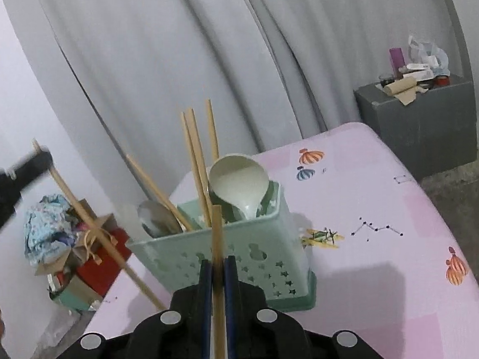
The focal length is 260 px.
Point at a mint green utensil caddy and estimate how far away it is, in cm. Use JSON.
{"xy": [273, 261], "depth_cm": 23.9}
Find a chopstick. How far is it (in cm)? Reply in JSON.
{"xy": [156, 189], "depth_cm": 28.6}
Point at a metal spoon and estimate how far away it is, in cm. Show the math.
Location: (158, 221)
Opposite edges: (144, 229), (170, 212)
Apparent size = sqrt((170 - 144)**2 + (229 - 212)**2) = 31 px
Physical size ~ 3.4 cm
Depth = focal length * physical size / apparent size = 260 * 3.4 / 31 = 28.5 cm
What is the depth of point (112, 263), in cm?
132.1
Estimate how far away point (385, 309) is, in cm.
21.3
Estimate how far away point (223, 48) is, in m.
0.94
